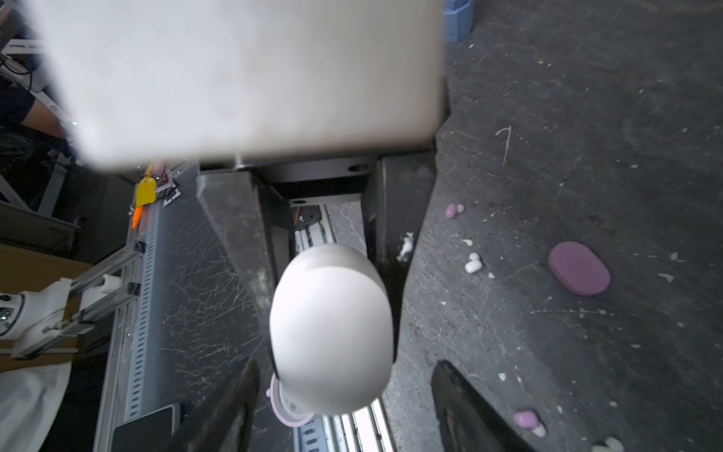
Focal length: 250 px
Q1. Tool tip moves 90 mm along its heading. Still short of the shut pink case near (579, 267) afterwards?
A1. yes

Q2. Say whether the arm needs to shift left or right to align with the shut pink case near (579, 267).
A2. right

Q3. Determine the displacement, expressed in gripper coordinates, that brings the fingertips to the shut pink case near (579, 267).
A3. right: 270 mm / down: 82 mm / forward: 174 mm

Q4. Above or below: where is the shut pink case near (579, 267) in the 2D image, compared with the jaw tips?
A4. above

